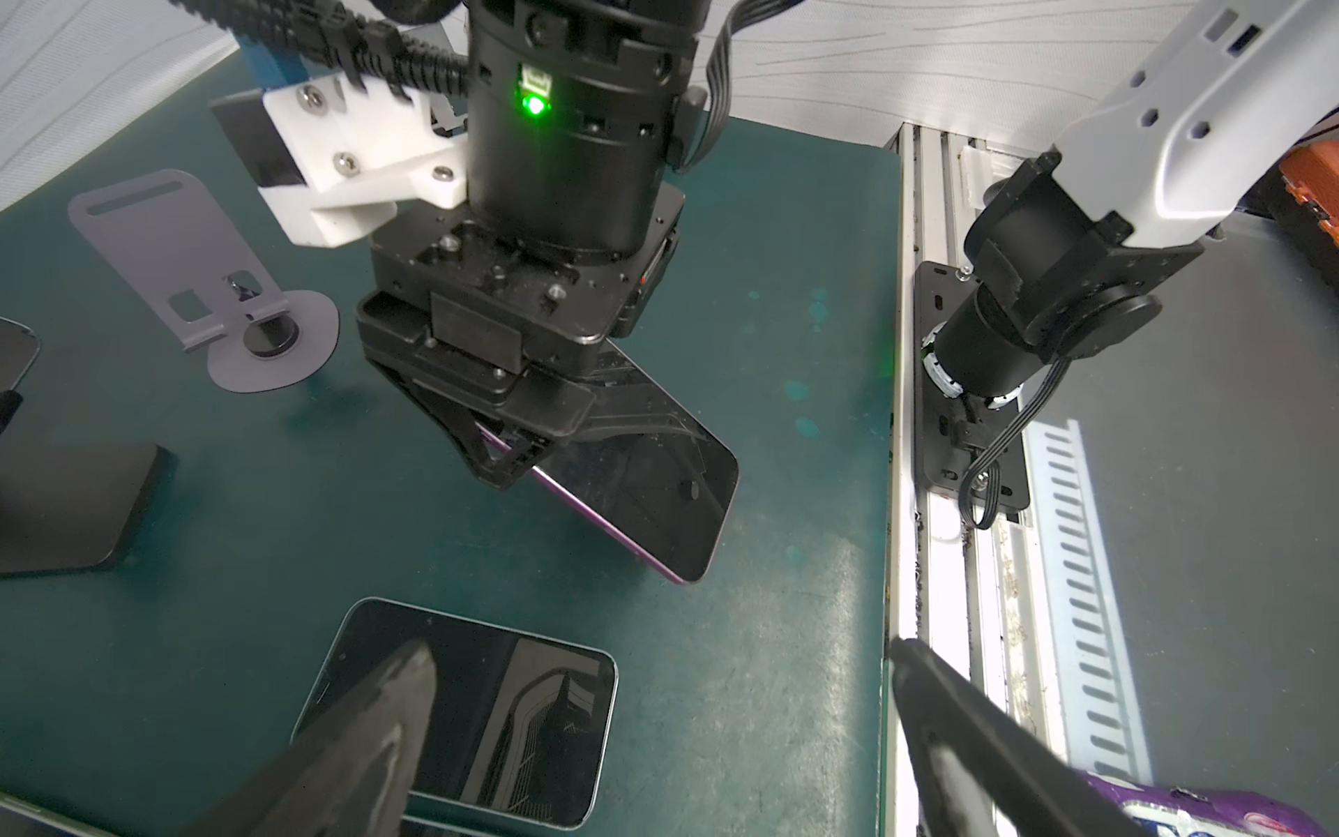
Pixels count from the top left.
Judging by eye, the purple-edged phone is 8.2 inches from the camera.
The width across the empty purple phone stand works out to 2.5 inches.
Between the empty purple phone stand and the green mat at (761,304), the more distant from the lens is the green mat.
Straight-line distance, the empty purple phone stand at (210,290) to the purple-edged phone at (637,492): 11.0 inches.
